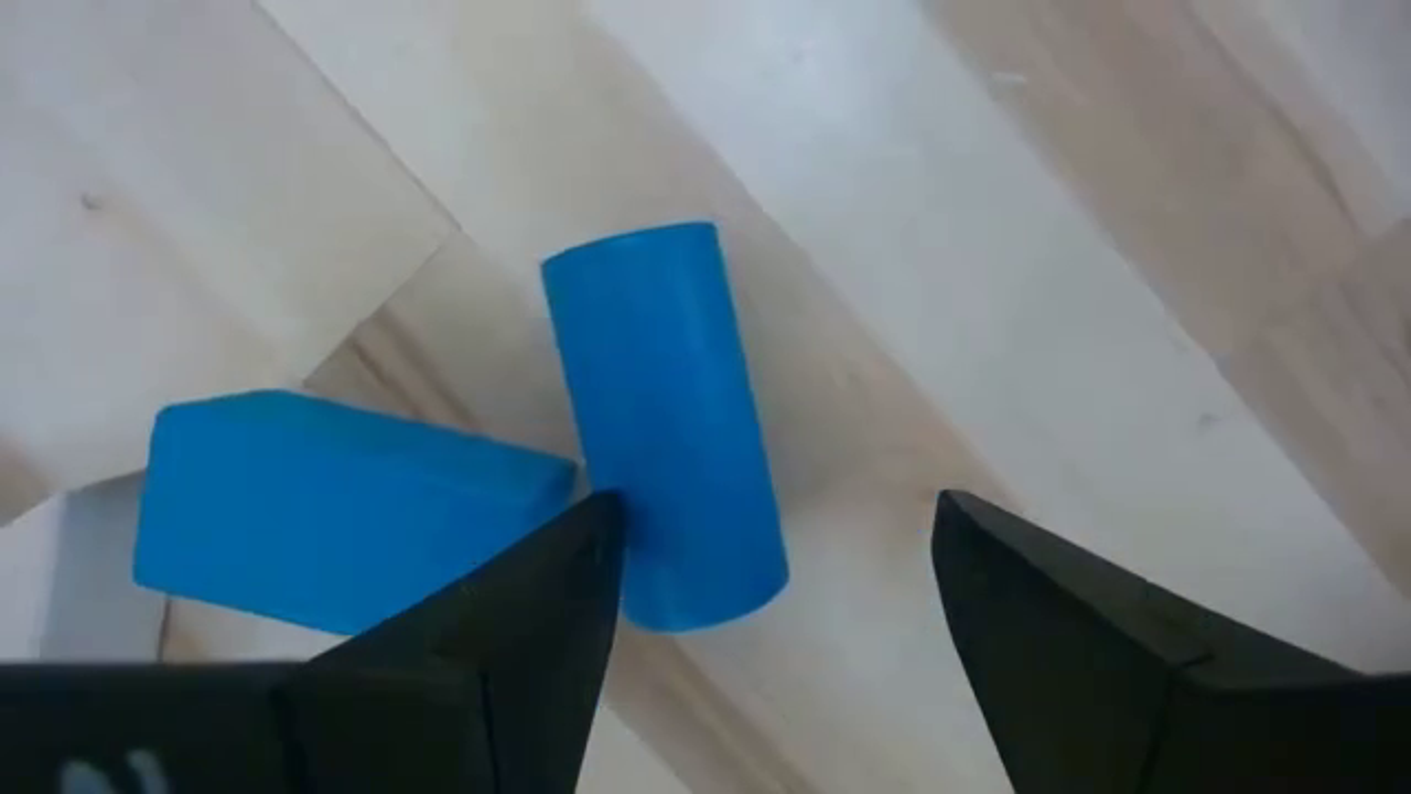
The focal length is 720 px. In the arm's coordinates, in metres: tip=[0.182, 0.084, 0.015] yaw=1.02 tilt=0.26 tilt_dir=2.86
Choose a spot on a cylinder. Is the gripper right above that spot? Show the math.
Cylinder: pixel (662, 417)
Going straight down, the gripper lands at: (782, 514)
Gap right in the picture ≈ -0.019 m
Gap up in the picture ≈ 0.017 m
Picture right, in the arm's axes = (cos(yaw), sin(yaw)) = (cos(1.02), sin(1.02)) = (0.523, 0.852)
Picture up, in the arm's axes = (-sin(yaw), cos(yaw)) = (-0.852, 0.523)
Move = gap right × picture right + gap up × picture up = -0.019 × (0.523, 0.852) + 0.017 × (-0.852, 0.523) = (-0.024, -0.007) m
Goal = tip + move = (0.182, 0.084) + (-0.024, -0.007) = (0.158, 0.077) m
Length of the move = √((-0.024)² + (-0.007)²) = 0.025 m
Lined up (within 0.02 m)? 0.025 ≥ 0.02, so no
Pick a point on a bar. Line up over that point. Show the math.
Bar: pixel (329, 519)
Going straight down, the gripper lands at: (782, 514)
Gap right in the picture ≈ -0.071 m
Gap up in the picture ≈ 0.001 m
Picture right, in the arm's axes = (cos(yaw), sin(yaw)) = (cos(1.02), sin(1.02)) = (0.523, 0.852)
Picture up, in the arm's axes = (-sin(yaw), cos(yaw)) = (-0.852, 0.523)
Move = gap right × picture right + gap up × picture up = -0.071 × (0.523, 0.852) + 0.001 × (-0.852, 0.523) = (-0.038, -0.060) m
Goal = tip + move = (0.182, 0.084) + (-0.038, -0.060) = (0.144, 0.024) m
Length of the move = √((-0.038)² + (-0.060)²) = 0.071 m
Lined up before moving (within 0.02 m)? 0.071 ≥ 0.02, so no
